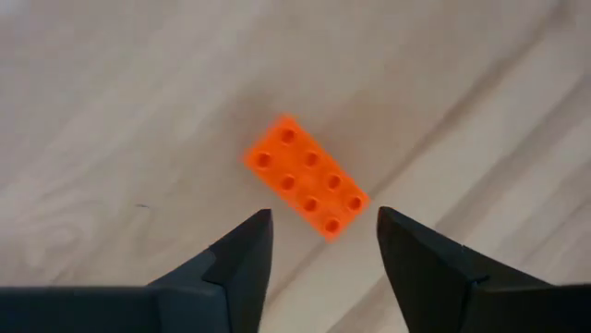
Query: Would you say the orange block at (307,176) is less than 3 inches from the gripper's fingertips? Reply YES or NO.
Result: YES
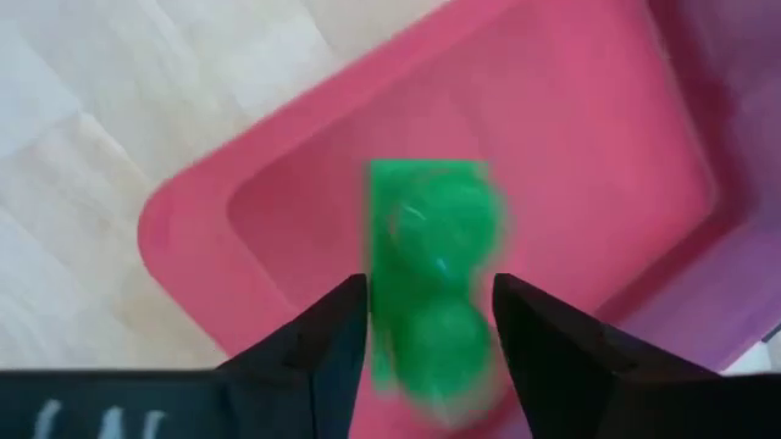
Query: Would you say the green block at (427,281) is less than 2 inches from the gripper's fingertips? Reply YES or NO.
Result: YES
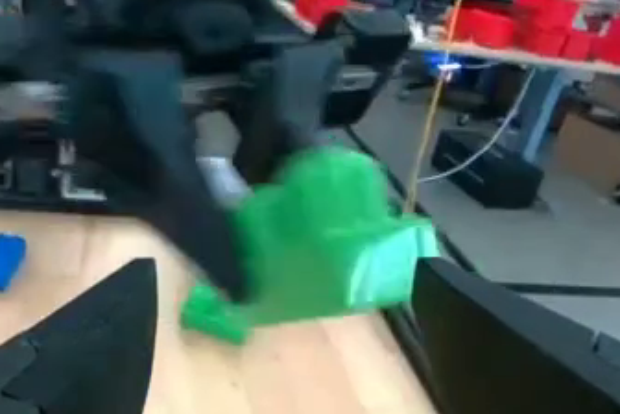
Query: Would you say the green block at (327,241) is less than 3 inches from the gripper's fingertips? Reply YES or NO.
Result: YES
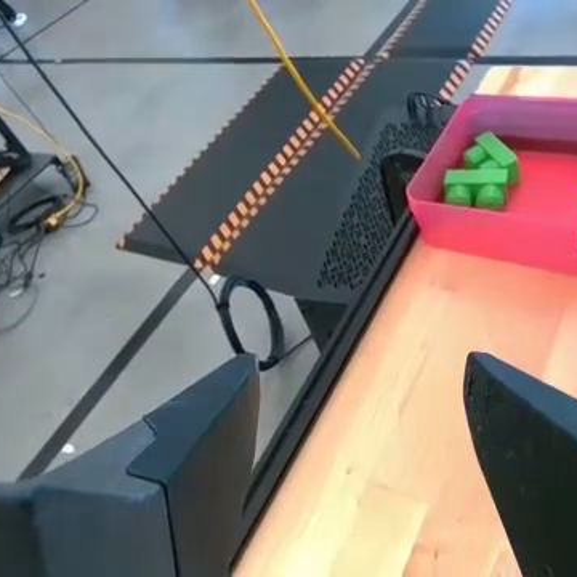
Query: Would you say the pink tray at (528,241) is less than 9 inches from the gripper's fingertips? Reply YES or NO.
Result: NO
